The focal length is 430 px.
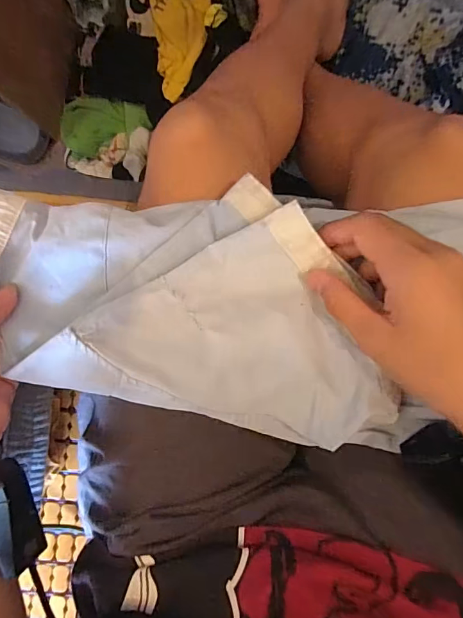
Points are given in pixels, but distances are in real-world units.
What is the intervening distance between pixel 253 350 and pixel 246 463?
0.319 feet

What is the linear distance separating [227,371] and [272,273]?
74 millimetres

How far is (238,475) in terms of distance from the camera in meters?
0.33

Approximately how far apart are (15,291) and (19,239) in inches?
1.48

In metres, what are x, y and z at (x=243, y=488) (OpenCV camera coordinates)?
(0.008, 0.136, 0.330)

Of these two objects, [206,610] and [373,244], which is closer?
[373,244]

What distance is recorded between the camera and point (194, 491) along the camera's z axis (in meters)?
0.32

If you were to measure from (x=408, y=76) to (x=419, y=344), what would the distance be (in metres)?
0.61

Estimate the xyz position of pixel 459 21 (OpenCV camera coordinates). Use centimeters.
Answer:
(33.9, -43.0, 66.8)

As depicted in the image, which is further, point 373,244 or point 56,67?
point 56,67

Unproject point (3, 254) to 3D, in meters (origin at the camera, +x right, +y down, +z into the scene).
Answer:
(-0.162, -0.039, 0.293)

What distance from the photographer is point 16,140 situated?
0.85m

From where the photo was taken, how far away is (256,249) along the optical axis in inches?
11.79

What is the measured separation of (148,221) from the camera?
0.30 m

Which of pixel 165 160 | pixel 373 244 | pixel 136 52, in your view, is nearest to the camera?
pixel 373 244

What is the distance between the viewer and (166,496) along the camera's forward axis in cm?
31.9

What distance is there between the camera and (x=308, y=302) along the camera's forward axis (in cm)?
30.4

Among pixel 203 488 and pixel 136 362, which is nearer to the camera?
pixel 136 362

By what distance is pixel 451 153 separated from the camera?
36.6cm

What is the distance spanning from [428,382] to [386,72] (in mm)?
646

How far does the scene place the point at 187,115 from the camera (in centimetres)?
34.3

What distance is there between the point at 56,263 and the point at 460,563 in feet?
1.19

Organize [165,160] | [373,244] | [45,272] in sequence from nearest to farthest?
[373,244] → [45,272] → [165,160]
